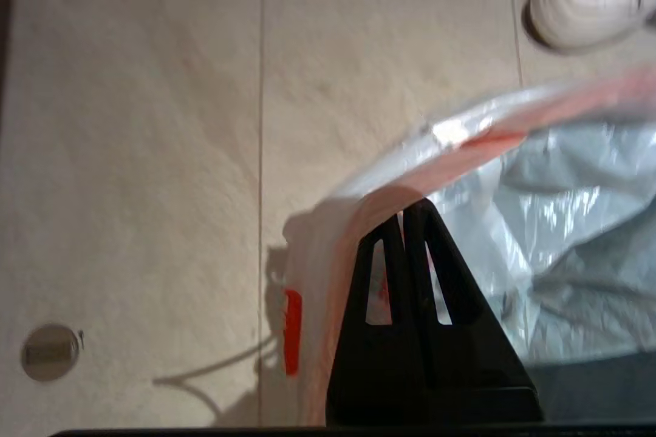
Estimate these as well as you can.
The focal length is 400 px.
Q: Is the round floor drain's width under 200 millimeters? True or false?
A: True.
